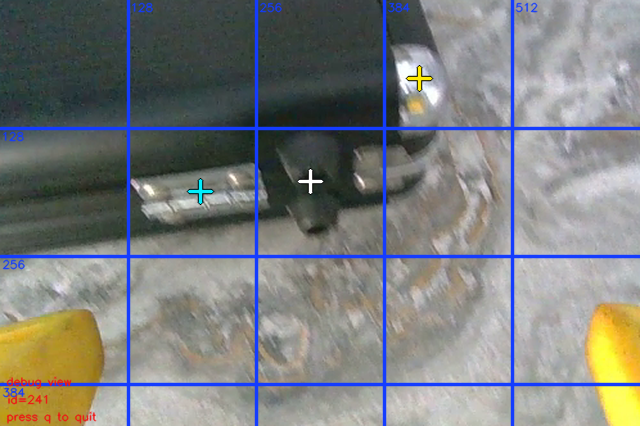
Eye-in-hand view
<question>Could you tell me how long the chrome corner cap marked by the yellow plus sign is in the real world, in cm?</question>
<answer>2.2</answer>
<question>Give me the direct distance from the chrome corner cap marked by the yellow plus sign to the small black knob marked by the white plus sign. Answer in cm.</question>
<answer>3.6</answer>
